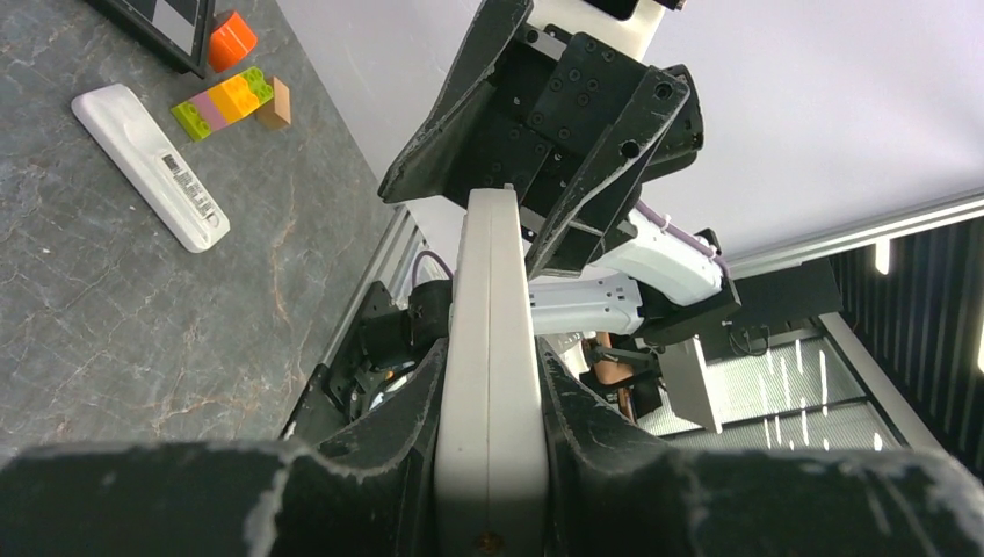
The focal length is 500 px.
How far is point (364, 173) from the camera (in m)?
0.740
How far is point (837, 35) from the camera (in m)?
0.652
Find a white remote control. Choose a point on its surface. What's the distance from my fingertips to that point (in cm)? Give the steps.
Where the fingertips would meet: at (493, 343), depth ≈ 14.9 cm
White remote control: at (114, 116), depth ≈ 35.6 cm
Ahead = object depth - fingertip depth = 35.6 - 14.9 = 20.7 cm
Right of the fingertips ≈ -27.5 cm
Down from the fingertips ≈ -13.6 cm
Total distance = √(ahead² + right² + down²) = √(20.7² + (-27.5)² + (-13.6)²) = 37.0 cm
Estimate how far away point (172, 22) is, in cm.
43.0
